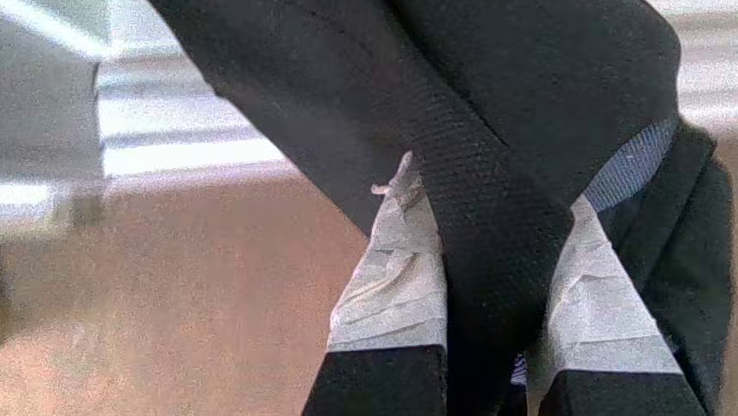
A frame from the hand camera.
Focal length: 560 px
Prompt: Between the point at (146,109) and the point at (307,298), which is nearer the lens? Tell me briefly.
Response: The point at (146,109).

Prompt: If I'm looking through this camera, how far away is the point at (217,251)? Tell me briefly.
Response: Close to 51.8 cm.

Prompt: Looking from the camera, how much further away is the point at (209,215) than the point at (34,132)? Tell me briefly.
Response: Just about 16.4 cm.

Prompt: depth of the point at (22,355)
Tell me briefly.
Response: Somewhere near 51.2 cm.

Prompt: is the point at (84,279) closer than 80 cm to the camera
(Y/N)
Response: Y.

